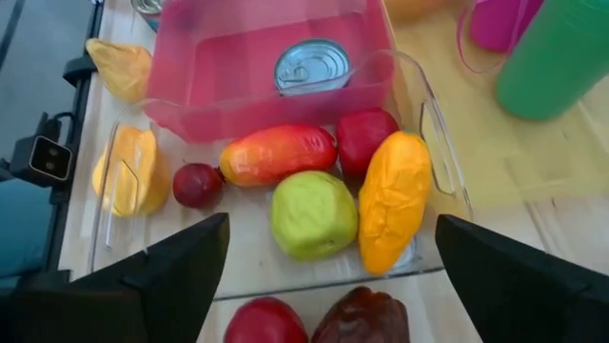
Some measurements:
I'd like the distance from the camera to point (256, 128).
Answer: 0.335 m
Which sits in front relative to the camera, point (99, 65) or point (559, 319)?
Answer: point (559, 319)
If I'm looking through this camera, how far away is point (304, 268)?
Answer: 0.290 m
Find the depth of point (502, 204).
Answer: 0.284 m
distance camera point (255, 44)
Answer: 0.413 m
